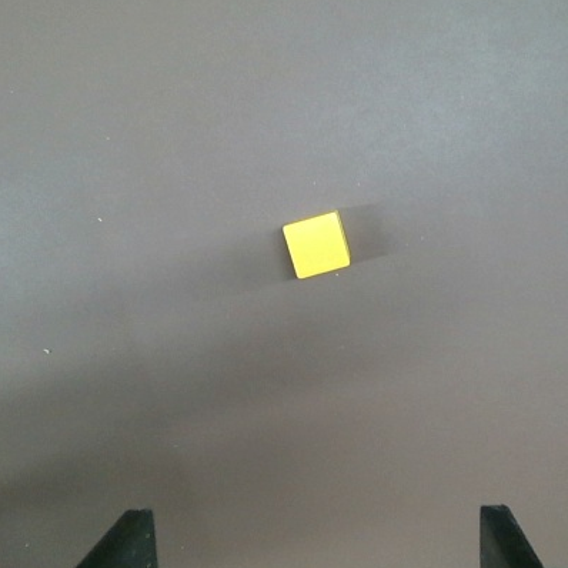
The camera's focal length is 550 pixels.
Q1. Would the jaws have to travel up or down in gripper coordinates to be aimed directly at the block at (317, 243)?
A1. up

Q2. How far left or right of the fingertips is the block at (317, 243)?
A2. left 1.9 cm

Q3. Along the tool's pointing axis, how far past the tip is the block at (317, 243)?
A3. approx. 34.6 cm

